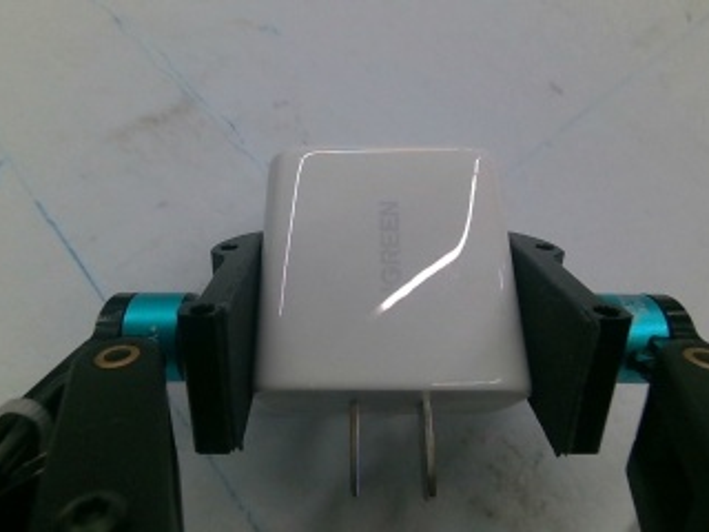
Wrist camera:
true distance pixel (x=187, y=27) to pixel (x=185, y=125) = 0.044 m
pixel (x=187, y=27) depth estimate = 0.162 m
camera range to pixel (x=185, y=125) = 0.142 m
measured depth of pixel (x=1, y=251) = 0.121 m
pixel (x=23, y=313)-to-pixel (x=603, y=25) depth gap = 0.054 m
